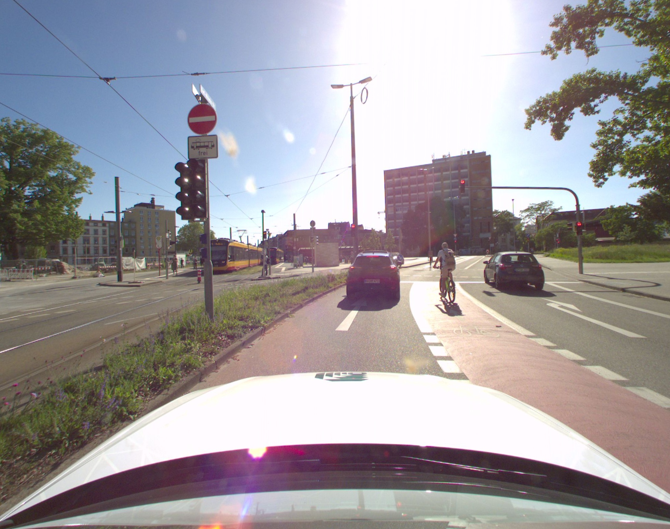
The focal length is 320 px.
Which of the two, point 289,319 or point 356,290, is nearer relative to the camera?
point 289,319

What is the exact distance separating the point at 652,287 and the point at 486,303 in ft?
24.7

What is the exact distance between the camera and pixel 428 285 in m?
14.3

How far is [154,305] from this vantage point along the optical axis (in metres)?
10.7

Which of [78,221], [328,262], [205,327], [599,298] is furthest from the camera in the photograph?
[78,221]

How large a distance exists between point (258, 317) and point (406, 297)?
5.78 meters

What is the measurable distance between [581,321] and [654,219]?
15.3 meters

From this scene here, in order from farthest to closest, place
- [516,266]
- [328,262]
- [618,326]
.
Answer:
[328,262] → [516,266] → [618,326]

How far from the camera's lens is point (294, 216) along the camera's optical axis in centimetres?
4297

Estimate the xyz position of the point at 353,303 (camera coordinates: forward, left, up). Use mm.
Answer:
(9529, -562, -1142)

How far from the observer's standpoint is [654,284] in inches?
479

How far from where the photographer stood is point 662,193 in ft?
51.7

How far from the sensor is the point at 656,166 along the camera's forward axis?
1645 centimetres

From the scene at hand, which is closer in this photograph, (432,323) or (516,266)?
(432,323)

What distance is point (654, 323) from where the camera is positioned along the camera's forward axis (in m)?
6.63

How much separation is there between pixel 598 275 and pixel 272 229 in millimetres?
21383

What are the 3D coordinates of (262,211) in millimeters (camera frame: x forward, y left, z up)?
(21918, 5044, 3681)

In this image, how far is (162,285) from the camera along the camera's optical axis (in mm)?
19520

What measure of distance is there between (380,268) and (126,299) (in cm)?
1019

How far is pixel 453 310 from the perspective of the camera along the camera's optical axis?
8.31 meters

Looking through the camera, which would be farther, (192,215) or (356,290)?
(356,290)

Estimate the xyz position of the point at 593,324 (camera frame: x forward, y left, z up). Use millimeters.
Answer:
(6559, -5336, -1223)

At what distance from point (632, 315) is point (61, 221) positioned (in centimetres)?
5908
